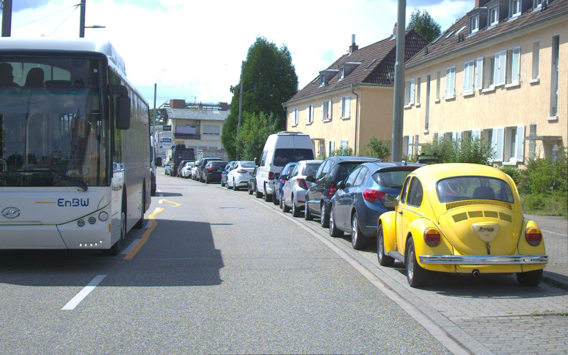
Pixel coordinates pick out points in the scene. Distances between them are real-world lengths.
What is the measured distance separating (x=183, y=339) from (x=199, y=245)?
9163mm

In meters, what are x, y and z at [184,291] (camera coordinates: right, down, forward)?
(-1.15, 1.37, 11.94)

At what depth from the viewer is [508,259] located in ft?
37.3

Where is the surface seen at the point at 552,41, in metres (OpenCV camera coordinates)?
(9.33, -4.56, 35.05)

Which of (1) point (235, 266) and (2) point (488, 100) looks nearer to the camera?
(1) point (235, 266)

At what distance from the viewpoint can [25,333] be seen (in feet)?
29.5

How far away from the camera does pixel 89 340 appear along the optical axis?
28.7 feet

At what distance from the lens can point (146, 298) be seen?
36.6ft

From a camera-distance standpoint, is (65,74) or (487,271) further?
(65,74)

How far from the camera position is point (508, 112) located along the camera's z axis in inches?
1540

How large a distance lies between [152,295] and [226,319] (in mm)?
1973

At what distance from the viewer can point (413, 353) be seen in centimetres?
821

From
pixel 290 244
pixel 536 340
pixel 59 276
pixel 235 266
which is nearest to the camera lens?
pixel 536 340

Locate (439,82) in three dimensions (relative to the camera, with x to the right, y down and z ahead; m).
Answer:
(7.69, -4.44, 49.46)

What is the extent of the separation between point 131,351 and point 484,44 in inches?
1370

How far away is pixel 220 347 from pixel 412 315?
251 centimetres

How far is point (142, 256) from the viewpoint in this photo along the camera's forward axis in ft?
52.4

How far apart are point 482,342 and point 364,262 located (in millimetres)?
6772

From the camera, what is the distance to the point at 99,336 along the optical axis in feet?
28.9

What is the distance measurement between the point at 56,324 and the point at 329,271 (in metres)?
5.31

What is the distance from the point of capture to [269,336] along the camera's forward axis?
8.97 metres

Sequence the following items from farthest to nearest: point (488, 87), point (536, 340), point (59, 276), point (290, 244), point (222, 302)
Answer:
point (488, 87)
point (290, 244)
point (59, 276)
point (222, 302)
point (536, 340)
